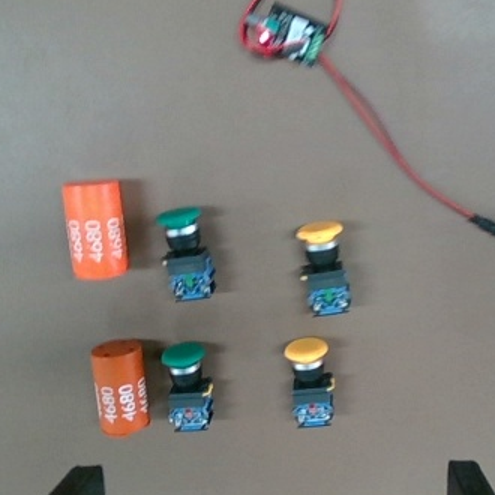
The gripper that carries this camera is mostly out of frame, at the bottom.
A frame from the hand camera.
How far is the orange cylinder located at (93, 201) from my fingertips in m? ~0.379 m
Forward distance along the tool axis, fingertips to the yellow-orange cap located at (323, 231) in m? ~0.334 m
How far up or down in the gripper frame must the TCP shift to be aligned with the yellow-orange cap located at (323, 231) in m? Up: 0.054 m
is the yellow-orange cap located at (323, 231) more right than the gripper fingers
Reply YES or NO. YES
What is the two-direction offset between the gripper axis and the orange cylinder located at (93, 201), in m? Left: 0.176 m / up: 0.080 m
